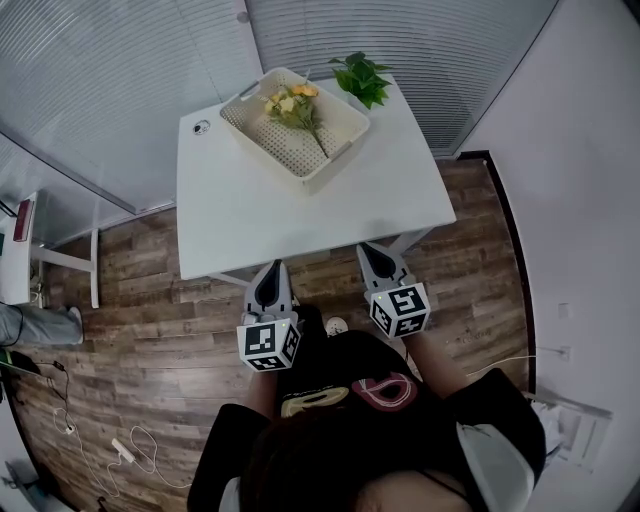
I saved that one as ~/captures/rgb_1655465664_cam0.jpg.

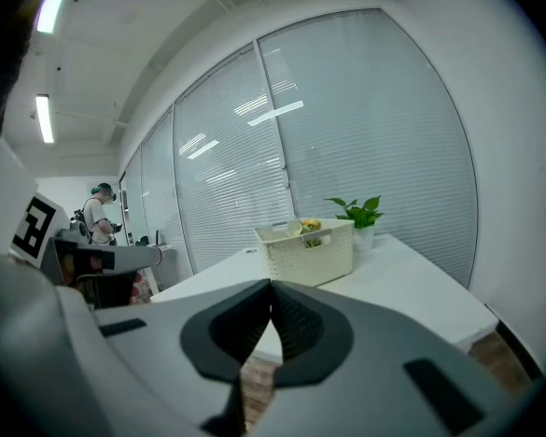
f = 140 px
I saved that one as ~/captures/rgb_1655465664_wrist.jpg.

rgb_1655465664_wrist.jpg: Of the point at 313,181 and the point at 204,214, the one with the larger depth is the point at 204,214.
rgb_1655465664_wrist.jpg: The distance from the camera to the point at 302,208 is 75 centimeters.
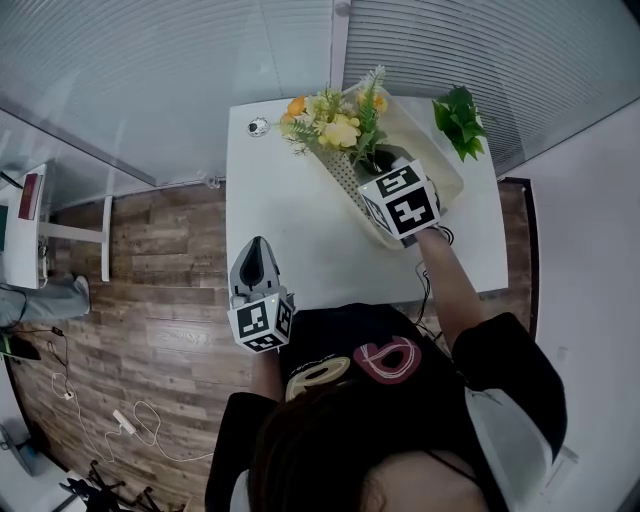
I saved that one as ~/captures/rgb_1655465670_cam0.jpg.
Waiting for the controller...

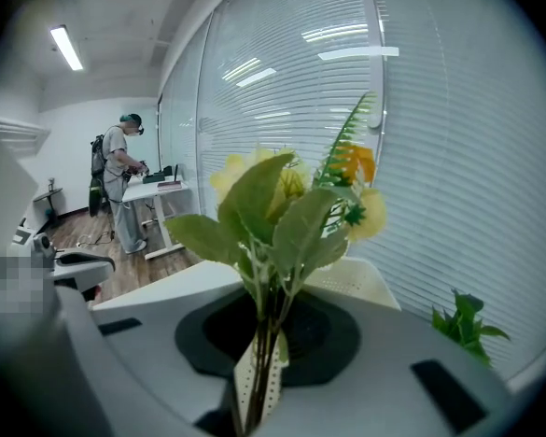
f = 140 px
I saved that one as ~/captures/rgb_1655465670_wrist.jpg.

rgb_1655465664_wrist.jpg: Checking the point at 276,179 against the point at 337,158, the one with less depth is the point at 337,158.
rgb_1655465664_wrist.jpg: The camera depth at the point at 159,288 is 181 centimeters.
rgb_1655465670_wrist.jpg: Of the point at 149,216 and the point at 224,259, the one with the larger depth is the point at 149,216.
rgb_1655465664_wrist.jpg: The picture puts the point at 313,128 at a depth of 66 centimeters.
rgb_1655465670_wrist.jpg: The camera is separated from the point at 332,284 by 29 centimeters.
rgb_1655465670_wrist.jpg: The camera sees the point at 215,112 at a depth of 65 centimeters.
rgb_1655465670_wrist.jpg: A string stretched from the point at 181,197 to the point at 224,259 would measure 185 centimeters.
